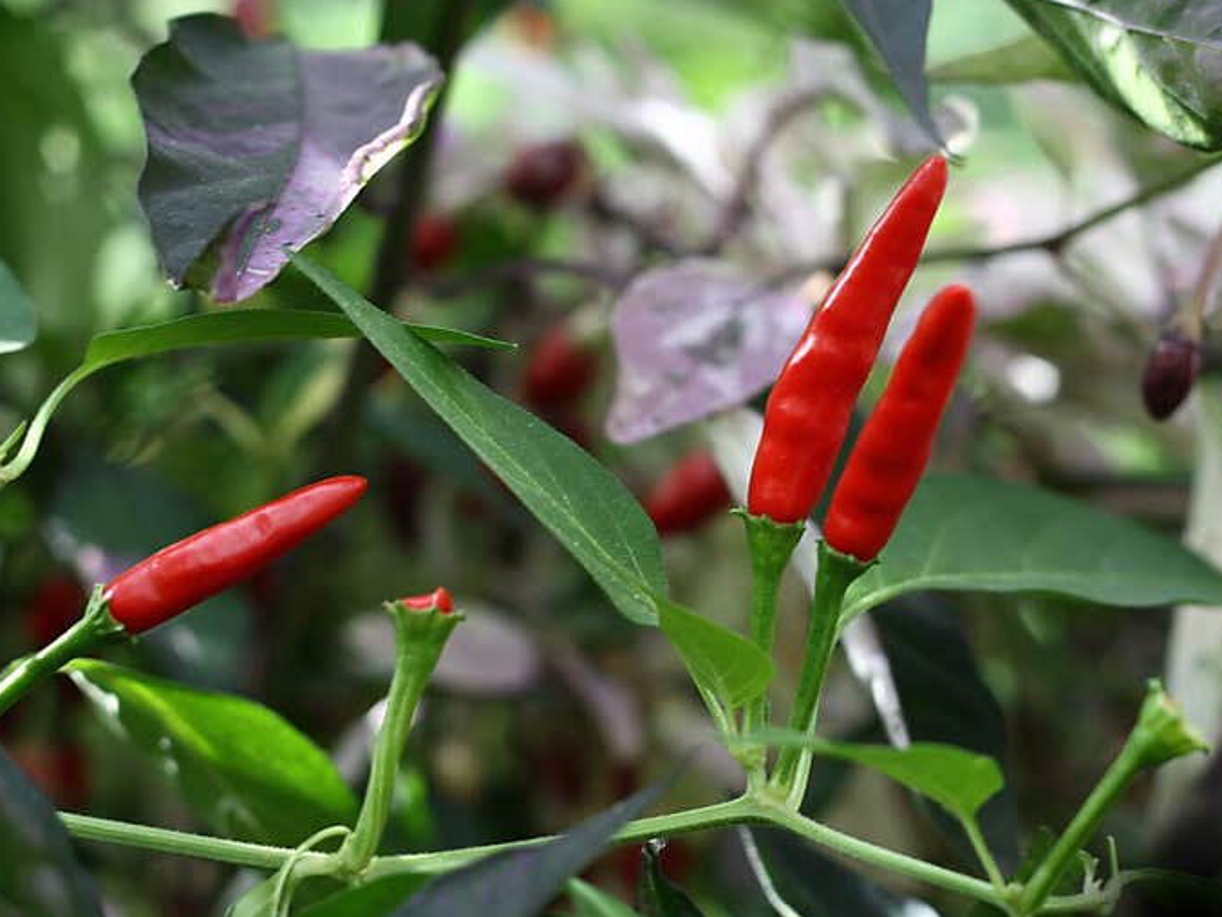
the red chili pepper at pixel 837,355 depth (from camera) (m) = 0.202
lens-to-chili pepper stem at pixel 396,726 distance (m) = 0.196
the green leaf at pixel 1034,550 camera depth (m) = 0.240
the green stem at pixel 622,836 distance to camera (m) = 0.195
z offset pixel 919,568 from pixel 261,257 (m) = 0.032
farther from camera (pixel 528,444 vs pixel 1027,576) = pixel 1027,576
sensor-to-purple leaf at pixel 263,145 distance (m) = 0.220
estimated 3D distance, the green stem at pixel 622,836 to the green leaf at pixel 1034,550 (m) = 0.062
